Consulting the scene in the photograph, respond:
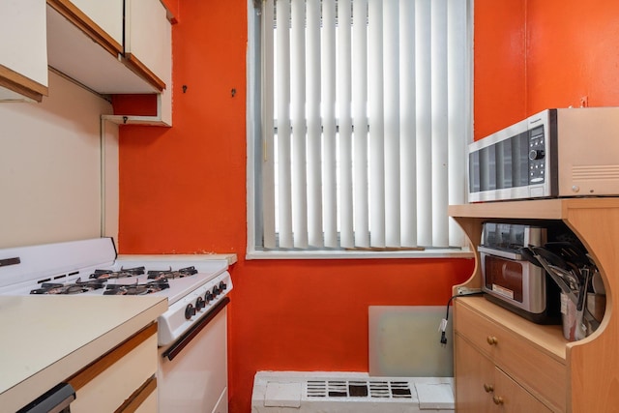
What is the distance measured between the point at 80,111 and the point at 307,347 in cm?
177

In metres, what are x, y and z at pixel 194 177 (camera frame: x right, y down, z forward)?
(-0.69, -0.17, 1.91)

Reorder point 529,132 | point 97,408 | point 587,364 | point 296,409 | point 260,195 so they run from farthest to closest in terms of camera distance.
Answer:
point 260,195 > point 296,409 > point 529,132 > point 587,364 > point 97,408

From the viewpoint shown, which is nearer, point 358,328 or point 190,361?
point 190,361

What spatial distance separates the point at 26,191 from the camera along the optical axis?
1322mm

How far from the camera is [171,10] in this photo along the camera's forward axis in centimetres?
181

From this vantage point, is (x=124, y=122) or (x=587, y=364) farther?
(x=124, y=122)

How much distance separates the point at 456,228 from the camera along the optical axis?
190 centimetres

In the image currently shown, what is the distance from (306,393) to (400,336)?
620mm

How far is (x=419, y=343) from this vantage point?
184cm

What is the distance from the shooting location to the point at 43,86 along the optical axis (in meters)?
0.98

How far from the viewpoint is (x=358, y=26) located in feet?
6.20

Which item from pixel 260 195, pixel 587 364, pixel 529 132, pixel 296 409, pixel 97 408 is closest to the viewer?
pixel 97 408

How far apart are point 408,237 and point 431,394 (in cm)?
85

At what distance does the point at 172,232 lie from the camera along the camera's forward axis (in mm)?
1908

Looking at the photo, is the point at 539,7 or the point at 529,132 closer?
the point at 529,132

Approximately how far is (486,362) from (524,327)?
10.7 inches

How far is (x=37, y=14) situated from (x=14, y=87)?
0.23m

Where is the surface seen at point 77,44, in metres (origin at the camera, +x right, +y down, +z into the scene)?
(-0.92, -0.64, 1.26)

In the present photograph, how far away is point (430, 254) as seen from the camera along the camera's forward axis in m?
1.86

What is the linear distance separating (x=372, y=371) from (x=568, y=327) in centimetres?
109

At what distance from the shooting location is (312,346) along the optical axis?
1.89 m

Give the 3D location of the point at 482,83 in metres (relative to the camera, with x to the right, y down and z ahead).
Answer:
(1.03, -0.73, 1.90)
